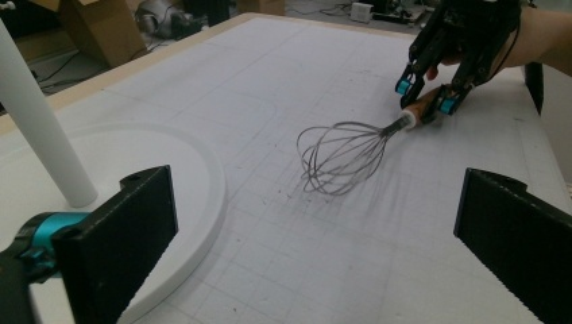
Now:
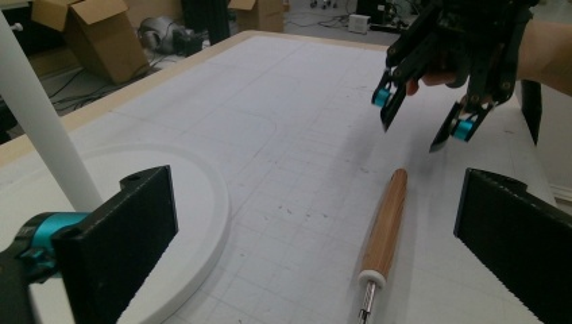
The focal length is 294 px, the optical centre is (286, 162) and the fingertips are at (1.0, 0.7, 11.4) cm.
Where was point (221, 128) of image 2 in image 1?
[219, 110]
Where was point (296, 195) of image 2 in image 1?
[296, 179]
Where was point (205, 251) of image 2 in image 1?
[199, 236]
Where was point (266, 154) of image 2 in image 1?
[265, 136]
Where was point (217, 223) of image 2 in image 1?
[213, 207]
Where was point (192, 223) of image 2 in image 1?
[185, 207]
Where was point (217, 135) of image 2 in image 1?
[215, 116]
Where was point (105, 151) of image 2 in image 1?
[96, 130]
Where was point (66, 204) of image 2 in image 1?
[53, 187]
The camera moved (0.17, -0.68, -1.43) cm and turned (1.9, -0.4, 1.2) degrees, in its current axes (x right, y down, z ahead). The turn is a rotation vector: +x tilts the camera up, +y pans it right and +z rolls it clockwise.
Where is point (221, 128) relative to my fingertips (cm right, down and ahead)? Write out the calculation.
Same point in image 1: (219, 110)
Lens distortion: small
With the camera's turn undone = (219, 110) rotated by (-1.9, 0.4, -1.2) degrees = (221, 121)
Shift in y = 121 - 128 = -7 px, too small to triangulate
Estimated depth ≈ 35.4 cm
Right of the camera = (x - centre x) · depth / focal length = (221 - 286) · 35.4 / 294 = -7.8 cm
Down from the camera = (y - centre y) · depth / focal length = (128 - 162) · 35.4 / 294 = -4.1 cm
Offset = (right, down, depth) - fingertips = (-7.8, -4.1, 35.4) - (1.0, 0.7, 11.4) = (-8.8, -4.8, 24.0) cm
Between the fingers? no
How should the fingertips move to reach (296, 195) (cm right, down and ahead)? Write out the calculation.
Same point in image 1: (296, 179)
Lens distortion: small
With the camera's turn undone = (296, 179) rotated by (-1.9, 0.4, -1.2) degrees = (299, 189)
Shift in y = 189 - 195 = -6 px, too small to triangulate
Estimated depth ≈ 26.4 cm
Right of the camera = (x - centre x) · depth / focal length = (296 - 286) · 26.4 / 294 = 0.9 cm
Down from the camera = (y - centre y) · depth / focal length = (195 - 162) · 26.4 / 294 = 3.0 cm
Offset = (right, down, depth) - fingertips = (0.9, 3.0, 26.4) - (1.0, 0.7, 11.4) = (-0.1, 2.3, 15.0) cm
Between the fingers? no
